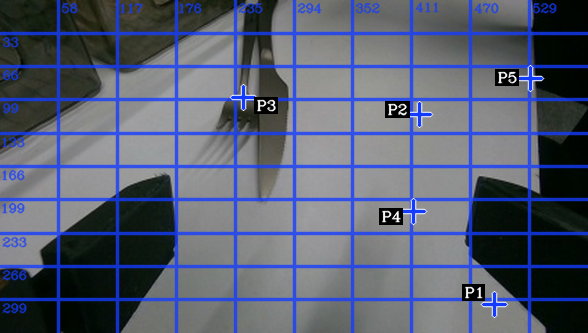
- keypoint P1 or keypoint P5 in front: Keypoint P1.
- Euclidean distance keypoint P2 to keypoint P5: 5.4 in.
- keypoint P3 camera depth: 7.8 in.
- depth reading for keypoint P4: 6.3 in.
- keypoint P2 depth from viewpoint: 8.4 in.
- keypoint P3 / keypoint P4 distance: 4.9 in.
